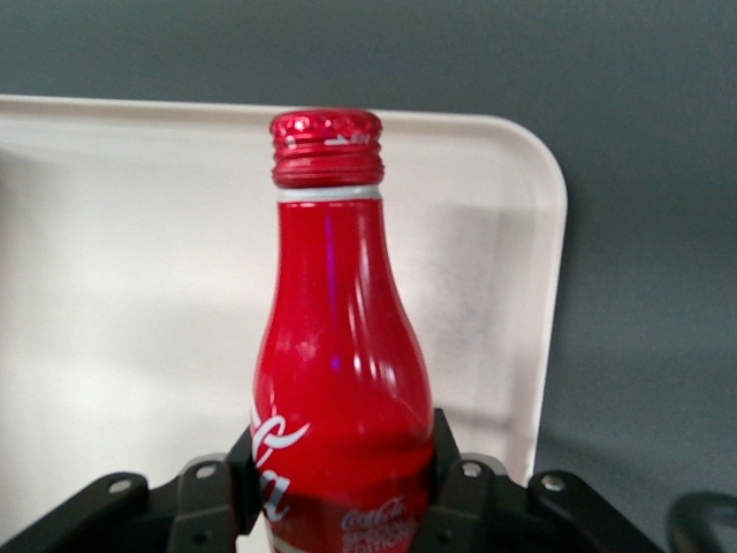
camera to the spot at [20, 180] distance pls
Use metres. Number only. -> 0.242
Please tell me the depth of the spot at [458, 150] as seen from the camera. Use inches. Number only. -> 7.7
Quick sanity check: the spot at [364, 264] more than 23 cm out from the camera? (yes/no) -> No
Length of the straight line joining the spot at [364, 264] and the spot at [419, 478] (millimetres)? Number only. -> 61
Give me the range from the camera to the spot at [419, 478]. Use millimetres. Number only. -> 121
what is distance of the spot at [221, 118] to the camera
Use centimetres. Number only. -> 21.8
